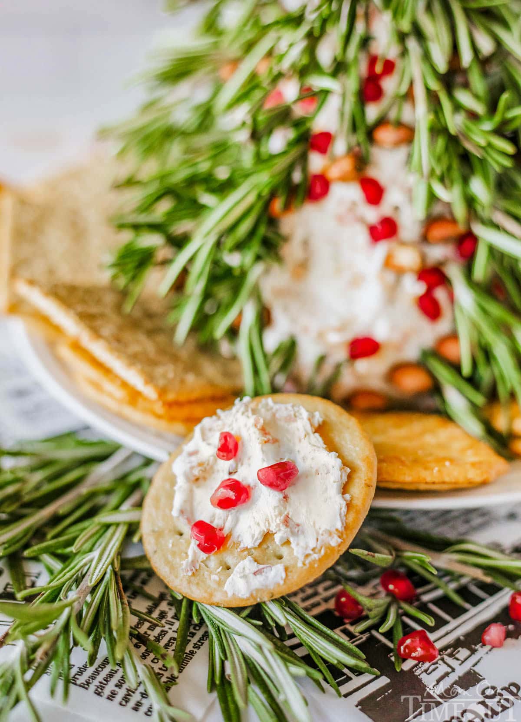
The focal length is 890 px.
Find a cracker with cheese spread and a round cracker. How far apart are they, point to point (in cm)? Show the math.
Cracker with cheese spread: at (258, 500), depth: about 18.4 cm
Round cracker: at (268, 552), depth: about 18.3 cm
Gap across the image: about 1.1 cm
Depth gap = 18.4 - 18.3 = 0.1 cm
Straight-line distance = sqrt(gap across the image^2 + depth gap^2) = sqrt(1.1^2 + 0.1^2) = 1.1 cm
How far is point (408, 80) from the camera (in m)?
0.214
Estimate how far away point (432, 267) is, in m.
0.234
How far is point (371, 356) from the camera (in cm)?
23.7
